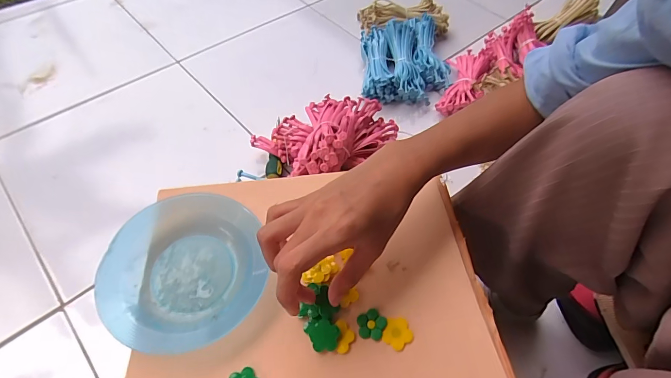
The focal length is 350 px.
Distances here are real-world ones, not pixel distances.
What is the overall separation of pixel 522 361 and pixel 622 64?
421 millimetres

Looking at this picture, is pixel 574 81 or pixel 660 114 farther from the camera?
pixel 574 81

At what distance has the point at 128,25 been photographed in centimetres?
89.9

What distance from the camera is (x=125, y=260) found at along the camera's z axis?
29.0 cm

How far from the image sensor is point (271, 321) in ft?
0.93

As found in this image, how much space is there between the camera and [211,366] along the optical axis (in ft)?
0.87

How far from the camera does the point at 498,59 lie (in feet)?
2.59

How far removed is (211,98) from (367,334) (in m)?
0.62

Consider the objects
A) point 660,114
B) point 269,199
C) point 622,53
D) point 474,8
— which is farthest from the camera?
point 474,8

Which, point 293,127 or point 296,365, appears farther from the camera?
point 293,127

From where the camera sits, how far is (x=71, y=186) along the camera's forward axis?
0.72m

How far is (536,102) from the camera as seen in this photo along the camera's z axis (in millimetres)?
315

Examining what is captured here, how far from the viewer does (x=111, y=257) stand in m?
0.28

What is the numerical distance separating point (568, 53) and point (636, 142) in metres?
0.10

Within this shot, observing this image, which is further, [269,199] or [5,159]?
[5,159]

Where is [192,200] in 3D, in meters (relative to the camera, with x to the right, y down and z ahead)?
(-0.127, 0.010, 0.315)

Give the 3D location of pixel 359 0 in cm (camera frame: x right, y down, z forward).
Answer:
(7.1, -56.6, 106.8)

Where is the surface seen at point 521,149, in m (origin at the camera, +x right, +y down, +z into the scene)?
(0.149, -0.031, 0.283)

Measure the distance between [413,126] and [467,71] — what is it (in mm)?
171

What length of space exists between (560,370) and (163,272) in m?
0.54

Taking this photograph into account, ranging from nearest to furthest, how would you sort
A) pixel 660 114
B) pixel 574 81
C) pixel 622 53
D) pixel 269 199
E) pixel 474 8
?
pixel 660 114 < pixel 622 53 < pixel 574 81 < pixel 269 199 < pixel 474 8

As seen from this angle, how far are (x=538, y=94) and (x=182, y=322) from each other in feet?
1.15

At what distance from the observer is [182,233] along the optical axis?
0.31 meters
